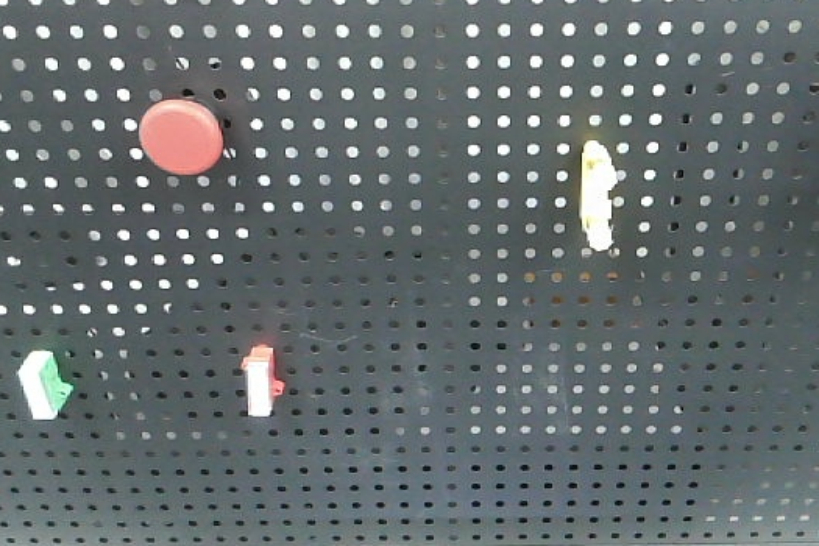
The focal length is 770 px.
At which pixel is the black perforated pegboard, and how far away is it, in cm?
(343, 209), 41.6 cm
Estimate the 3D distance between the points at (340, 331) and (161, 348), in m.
0.108
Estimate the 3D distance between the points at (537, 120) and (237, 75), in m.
0.152
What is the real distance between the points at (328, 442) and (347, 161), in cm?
19.3
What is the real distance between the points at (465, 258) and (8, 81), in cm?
24.9
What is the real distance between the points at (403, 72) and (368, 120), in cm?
3.1
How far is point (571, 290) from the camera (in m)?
0.442
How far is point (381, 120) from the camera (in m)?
0.394
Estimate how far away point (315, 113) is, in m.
0.390
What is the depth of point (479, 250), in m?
0.432
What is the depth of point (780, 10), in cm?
37.6
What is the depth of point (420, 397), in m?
0.475
